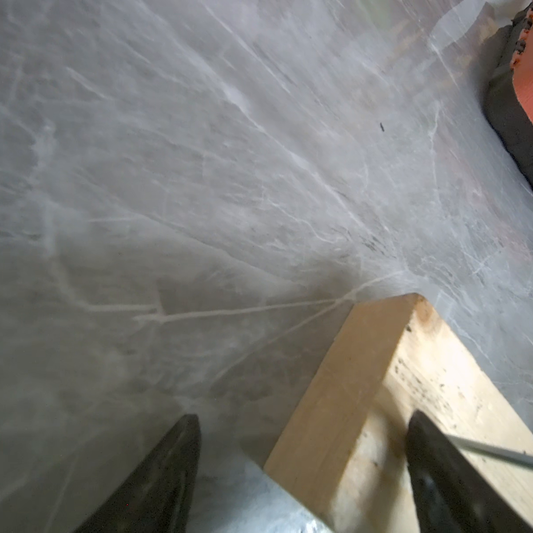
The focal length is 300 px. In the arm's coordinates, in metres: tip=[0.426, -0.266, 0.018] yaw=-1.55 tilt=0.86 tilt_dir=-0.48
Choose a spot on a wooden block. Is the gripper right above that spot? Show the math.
Wooden block: at (359, 415)
Going straight down, the gripper lands at: (268, 417)
Offset right in the picture ≈ 0.016 m
Offset up in the picture ≈ 0.005 m
Picture right, in the arm's axes = (cos(yaw), sin(yaw)) = (cos(-1.55), sin(-1.55)) = (0.021, -1.000)
Picture up, in the arm's axes = (-sin(yaw), cos(yaw)) = (1.000, 0.021)
Move = offset right · picture right + offset up · picture up = 0.016 · (0.021, -1.000) + 0.005 · (1.000, 0.021) = (0.005, -0.016) m
Goal = tip + move = (0.426, -0.266) + (0.005, -0.016) = (0.431, -0.282) m
Distance to move = √(0.005² + (-0.016)²) = 0.017 m
Lined up (within 0.02 m)? 0.017 < 0.02, so yes
